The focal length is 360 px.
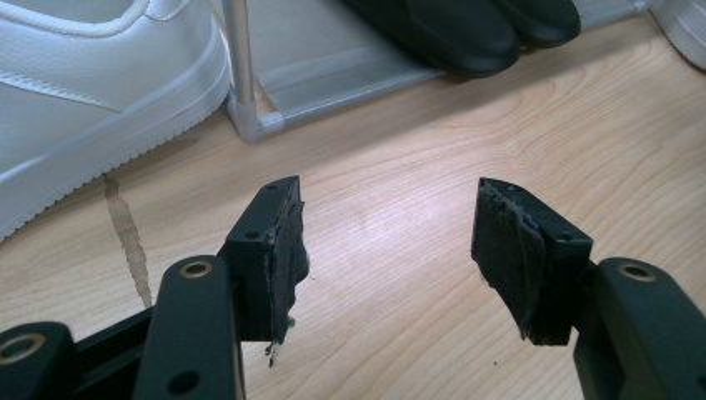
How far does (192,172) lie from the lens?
0.209 metres

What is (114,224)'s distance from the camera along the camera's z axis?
187 millimetres

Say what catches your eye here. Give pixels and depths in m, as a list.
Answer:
- dark stain [125,225]: 0.188 m
- rack leg [242,69]: 0.177 m

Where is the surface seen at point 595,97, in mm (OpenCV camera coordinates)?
(217, -92, 322)

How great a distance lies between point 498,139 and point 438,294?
135 mm

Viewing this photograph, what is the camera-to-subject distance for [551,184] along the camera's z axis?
263 mm

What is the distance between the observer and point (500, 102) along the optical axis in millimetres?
292

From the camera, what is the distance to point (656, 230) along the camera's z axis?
0.264m

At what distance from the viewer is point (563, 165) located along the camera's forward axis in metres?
0.274

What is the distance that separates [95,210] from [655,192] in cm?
38.5

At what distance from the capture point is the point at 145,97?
175 mm

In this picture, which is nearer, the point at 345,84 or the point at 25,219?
the point at 25,219

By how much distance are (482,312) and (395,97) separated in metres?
0.161

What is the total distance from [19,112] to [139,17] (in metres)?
0.060

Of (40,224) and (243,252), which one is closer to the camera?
(243,252)

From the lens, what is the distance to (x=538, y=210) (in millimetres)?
83

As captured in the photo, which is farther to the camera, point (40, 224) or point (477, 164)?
point (477, 164)

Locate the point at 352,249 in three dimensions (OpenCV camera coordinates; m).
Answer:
(-0.001, 0.028, 0.208)
